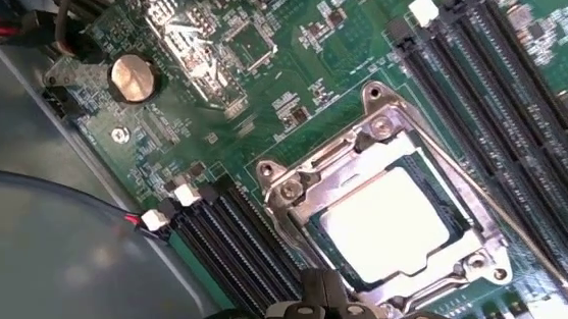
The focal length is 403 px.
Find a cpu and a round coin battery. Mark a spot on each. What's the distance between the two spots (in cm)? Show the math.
Cpu: pixel (381, 224), depth ≈ 16.9 cm
Round coin battery: pixel (133, 78), depth ≈ 17.4 cm
Difference in the image plane ≈ 12.4 cm
Depth difference = 17.4 - 16.9 = 0.5 cm
Distance = √(difference in the image plane² + depth difference²) = √(12.4² + 0.5²) = 12.4 cm
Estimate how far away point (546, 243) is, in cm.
16.4
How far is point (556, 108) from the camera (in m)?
0.151
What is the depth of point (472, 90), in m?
0.154
